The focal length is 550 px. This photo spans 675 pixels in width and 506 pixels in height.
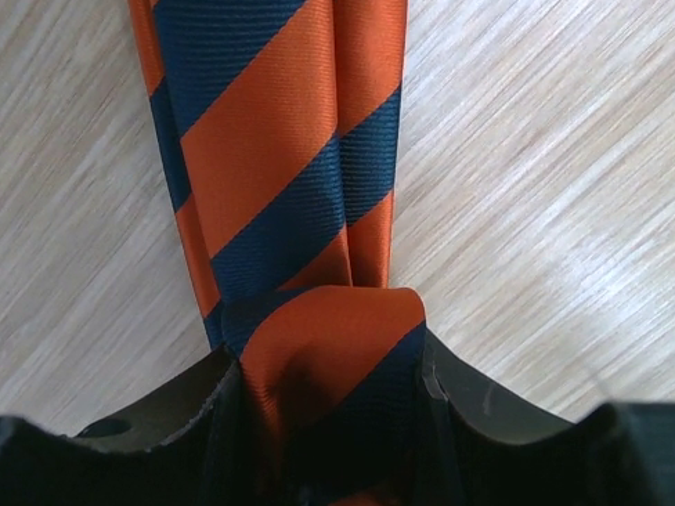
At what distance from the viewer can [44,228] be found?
0.418ft

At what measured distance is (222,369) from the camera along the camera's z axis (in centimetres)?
9.6

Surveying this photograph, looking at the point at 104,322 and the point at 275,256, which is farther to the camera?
the point at 104,322

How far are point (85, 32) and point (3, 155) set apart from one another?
3.4 cm

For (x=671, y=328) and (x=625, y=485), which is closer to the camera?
(x=625, y=485)

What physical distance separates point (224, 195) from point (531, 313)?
0.340 feet

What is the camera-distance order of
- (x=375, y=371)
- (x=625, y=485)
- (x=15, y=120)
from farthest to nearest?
(x=15, y=120) > (x=375, y=371) > (x=625, y=485)

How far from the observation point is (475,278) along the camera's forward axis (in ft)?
0.507

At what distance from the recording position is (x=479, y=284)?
15.6cm

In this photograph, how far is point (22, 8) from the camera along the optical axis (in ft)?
0.330

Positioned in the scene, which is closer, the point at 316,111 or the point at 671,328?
the point at 316,111

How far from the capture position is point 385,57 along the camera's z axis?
0.101 metres

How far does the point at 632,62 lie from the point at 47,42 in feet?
0.416

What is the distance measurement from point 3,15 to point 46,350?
87 mm

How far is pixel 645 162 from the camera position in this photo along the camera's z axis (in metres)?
0.140

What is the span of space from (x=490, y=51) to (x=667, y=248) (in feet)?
0.286

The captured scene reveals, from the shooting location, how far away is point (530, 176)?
13.8 cm

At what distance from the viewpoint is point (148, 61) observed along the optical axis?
104mm

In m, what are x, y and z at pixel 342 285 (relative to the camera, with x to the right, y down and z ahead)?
(0.001, 0.007, 0.116)

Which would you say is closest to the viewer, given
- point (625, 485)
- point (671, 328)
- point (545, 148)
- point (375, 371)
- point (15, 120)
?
point (625, 485)

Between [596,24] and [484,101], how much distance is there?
1.14 inches

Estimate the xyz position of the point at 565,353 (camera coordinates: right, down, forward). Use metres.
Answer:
(0.075, 0.033, 0.178)

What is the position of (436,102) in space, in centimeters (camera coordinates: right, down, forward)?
(2.3, -3.4, 12.3)
